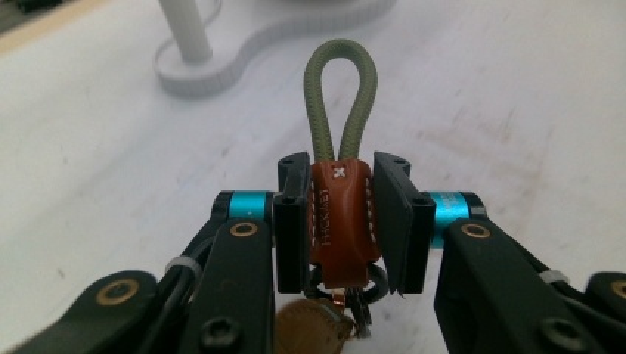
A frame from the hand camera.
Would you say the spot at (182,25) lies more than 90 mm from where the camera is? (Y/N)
Y
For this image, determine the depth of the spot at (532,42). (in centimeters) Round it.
24 cm
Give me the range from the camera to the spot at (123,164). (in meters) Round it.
0.18 m
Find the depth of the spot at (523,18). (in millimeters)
261 mm
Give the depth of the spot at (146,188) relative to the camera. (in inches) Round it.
7 in
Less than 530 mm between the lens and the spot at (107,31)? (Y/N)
Y
